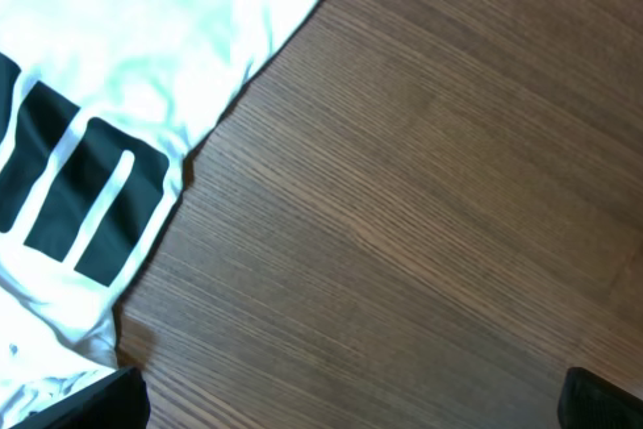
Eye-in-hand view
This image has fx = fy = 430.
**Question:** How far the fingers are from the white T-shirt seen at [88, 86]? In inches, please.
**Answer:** 8.6 inches.

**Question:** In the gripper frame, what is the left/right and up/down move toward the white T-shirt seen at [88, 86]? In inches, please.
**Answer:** 5.5 inches left, then 1.8 inches up.

